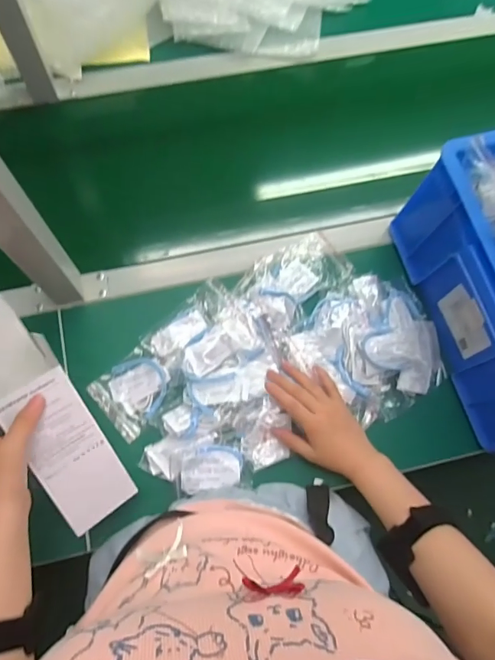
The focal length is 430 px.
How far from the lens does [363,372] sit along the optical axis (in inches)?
21.31

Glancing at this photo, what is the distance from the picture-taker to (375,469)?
0.48 metres

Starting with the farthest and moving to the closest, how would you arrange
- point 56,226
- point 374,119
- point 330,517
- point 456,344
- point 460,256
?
point 56,226, point 374,119, point 456,344, point 460,256, point 330,517

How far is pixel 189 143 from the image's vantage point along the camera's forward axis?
3.213 ft

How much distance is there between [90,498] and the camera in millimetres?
425

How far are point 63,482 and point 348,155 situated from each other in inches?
33.38

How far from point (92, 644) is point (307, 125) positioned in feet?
3.16

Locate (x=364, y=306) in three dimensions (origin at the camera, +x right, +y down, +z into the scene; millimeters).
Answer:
(153, -31, 575)

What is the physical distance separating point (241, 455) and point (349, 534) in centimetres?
14.9

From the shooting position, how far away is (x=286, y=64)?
0.71 meters

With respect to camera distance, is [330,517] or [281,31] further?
[281,31]

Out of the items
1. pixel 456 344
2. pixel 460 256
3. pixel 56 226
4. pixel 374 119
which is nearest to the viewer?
pixel 460 256

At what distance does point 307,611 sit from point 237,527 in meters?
0.12

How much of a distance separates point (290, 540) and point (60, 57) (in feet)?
2.42

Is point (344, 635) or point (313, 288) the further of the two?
point (313, 288)

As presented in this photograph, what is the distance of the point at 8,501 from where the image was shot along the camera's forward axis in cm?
35.2

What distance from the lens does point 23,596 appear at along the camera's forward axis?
1.133 feet

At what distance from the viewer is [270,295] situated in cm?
55.7

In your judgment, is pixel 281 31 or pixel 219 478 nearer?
pixel 219 478

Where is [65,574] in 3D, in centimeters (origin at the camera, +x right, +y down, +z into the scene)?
(-20.4, 27.3, 47.0)

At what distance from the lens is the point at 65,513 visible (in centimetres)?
41.3

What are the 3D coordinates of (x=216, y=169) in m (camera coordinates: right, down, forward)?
(-0.076, -0.389, 1.027)

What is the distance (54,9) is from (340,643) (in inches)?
33.09
